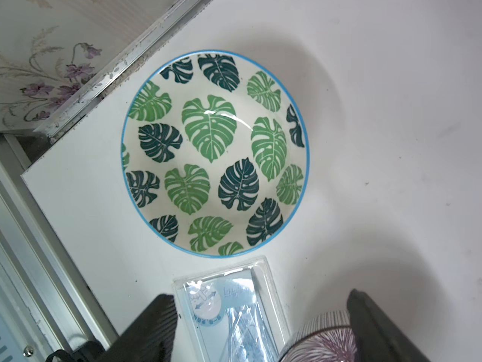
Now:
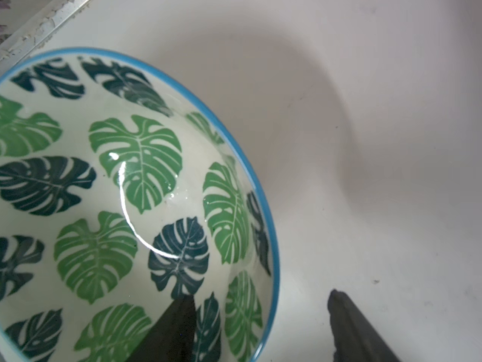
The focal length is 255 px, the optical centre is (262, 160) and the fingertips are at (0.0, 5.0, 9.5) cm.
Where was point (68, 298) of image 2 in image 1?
[177, 210]
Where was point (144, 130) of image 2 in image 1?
[213, 105]
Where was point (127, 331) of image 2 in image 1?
[216, 226]
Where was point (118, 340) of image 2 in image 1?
[212, 229]
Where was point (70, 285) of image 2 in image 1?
[176, 204]
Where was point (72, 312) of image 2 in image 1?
[181, 217]
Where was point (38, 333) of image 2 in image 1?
[166, 225]
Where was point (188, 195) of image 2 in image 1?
[241, 144]
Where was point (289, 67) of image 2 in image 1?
[295, 60]
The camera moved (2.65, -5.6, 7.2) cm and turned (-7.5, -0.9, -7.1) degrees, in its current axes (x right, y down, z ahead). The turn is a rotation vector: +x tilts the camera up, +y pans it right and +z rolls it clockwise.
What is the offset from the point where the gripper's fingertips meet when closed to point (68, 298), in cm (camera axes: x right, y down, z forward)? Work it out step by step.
Same point in image 1: (177, 210)
Lens distortion: small
Without the rotation = (177, 210) rotated by (7.5, 0.9, 7.1) degrees = (179, 166)
Shift in y = 166 - 298 = -132 px
Pixels from centre = 166 - 160 = 6 px
Depth = (focal length × move down - pixels from centre × move ahead) / shift = (255 × (-5.6) - 6 × 7.2) / (-132) = (-1428 - 43.2) / (-132) = -1471.2 / (-132) = 11.1 cm
Right of the camera ≈ -8.5 cm
Down from the camera ≈ 5.6 cm
Offset = (right, down, depth) - fingertips = (-8.5, 5.6, 11.1) - (0.0, 5.0, 9.5) = (-8.5, 0.6, 1.6) cm
Between the fingers? no
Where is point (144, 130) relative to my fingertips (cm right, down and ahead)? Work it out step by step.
Same point in image 1: (213, 105)
Lens distortion: small
Without the rotation = (213, 105) rotated by (7.5, 0.9, 7.1) degrees = (225, 63)
Shift in x = 225 - 144 = 81 px
Pixels from centre = 225 - 262 = -37 px
Depth = (focal length × move right - pixels from centre × move ahead) / shift = (255 × 2.65 - (-37) × 7.2) / 81 = (675.75 - (-266.4)) / 81 = 942.15 / 81 = 11.6 cm
Right of the camera = (x - centre x) × depth / focal length = (144 - 262) × 11.6 / 255 = -5.4 cm
Down from the camera = (y - centre y) × depth / focal length = (130 - 160) × 11.6 / 255 = -1.4 cm
Offset = (right, down, depth) - fingertips = (-5.4, -1.4, 11.6) - (0.0, 5.0, 9.5) = (-5.4, -6.4, 2.1) cm
Between the fingers? no
